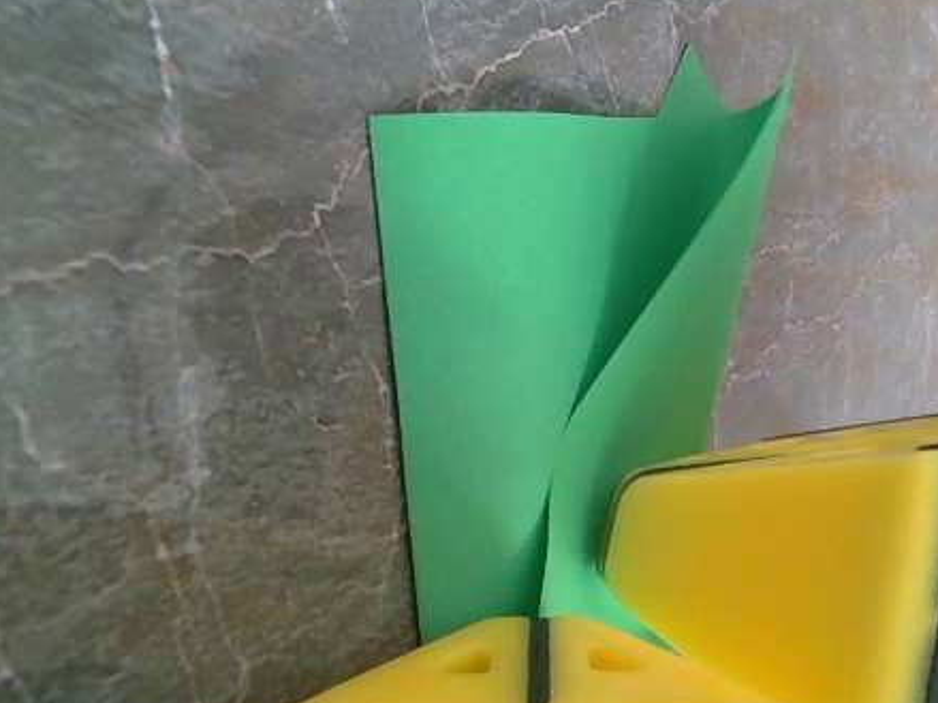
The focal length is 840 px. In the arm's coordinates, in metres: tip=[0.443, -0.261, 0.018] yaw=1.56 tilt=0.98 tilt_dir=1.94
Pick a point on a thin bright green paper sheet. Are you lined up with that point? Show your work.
Thin bright green paper sheet: at (567, 253)
Where the gripper would land, going straight down: (485, 643)
Error right in the picture ≈ 0.014 m
Error up in the picture ≈ 0.045 m
Picture right, in the arm's axes = (cos(yaw), sin(yaw)) = (cos(1.56), sin(1.56)) = (0.011, 1.000)
Picture up, in the arm's axes = (-sin(yaw), cos(yaw)) = (-1.000, 0.011)
Move = error right × picture right + error up × picture up = 0.014 × (0.011, 1.000) + 0.045 × (-1.000, 0.011) = (-0.045, 0.014) m
Goal = tip + move = (0.443, -0.261) + (-0.045, 0.014) = (0.398, -0.247) m
Length of the move = √((-0.045)² + 0.014²) = 0.047 m
Lined up (within 0.02 m)? 0.047 ≥ 0.02, so no
